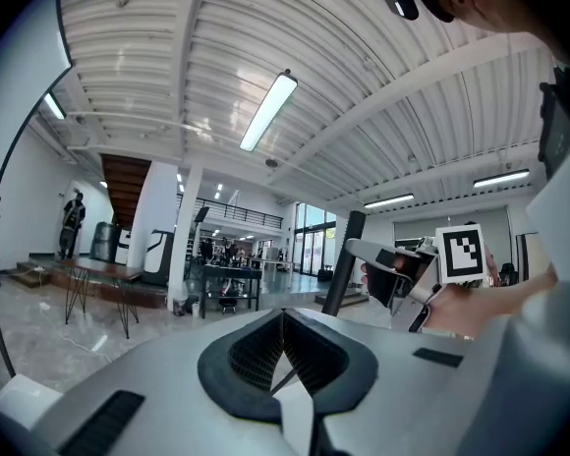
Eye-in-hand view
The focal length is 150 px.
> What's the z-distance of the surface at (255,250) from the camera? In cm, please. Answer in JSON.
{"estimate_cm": 583.8}
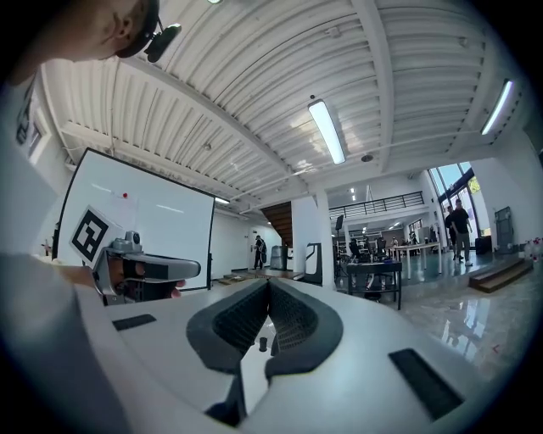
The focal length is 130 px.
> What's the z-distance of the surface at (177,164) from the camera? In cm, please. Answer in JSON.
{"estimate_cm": 236.0}
